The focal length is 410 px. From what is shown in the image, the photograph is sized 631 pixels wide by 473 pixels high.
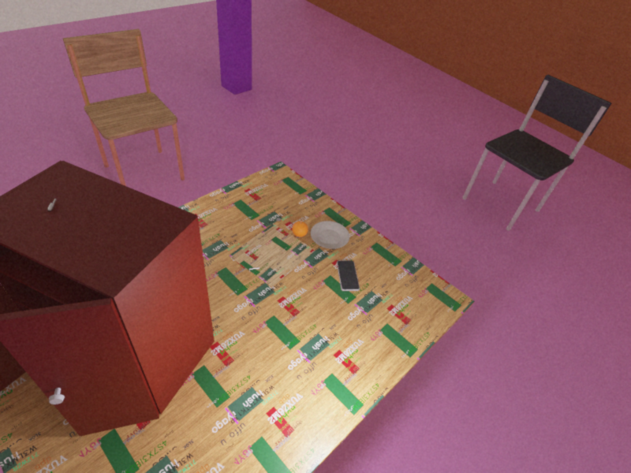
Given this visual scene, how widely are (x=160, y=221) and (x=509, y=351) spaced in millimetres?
1924

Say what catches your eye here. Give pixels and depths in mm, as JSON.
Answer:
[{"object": "phone", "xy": [348, 276], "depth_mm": 1534}, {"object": "plate", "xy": [330, 234], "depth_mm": 1688}]

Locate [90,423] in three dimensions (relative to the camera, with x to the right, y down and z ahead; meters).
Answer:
(-0.566, 0.471, 1.030)

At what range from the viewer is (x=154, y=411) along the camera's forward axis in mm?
1075

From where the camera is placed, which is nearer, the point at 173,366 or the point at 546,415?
the point at 173,366

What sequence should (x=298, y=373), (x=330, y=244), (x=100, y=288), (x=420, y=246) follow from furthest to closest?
(x=420, y=246), (x=330, y=244), (x=298, y=373), (x=100, y=288)

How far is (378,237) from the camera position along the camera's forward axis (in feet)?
5.611

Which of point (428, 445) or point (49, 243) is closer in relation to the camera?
point (49, 243)

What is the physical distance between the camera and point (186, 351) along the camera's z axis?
3.707 feet

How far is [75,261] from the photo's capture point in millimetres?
799

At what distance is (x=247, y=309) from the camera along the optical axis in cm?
139.4

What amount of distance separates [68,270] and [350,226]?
3.762 feet

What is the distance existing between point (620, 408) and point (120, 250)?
2.311 meters

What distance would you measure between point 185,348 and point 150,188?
188.5 cm

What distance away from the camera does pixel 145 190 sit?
2.708 meters

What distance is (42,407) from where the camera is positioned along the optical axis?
1105 millimetres

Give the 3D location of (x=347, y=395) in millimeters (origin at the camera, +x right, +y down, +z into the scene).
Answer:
(95, 472, 1218)

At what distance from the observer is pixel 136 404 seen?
1.026m
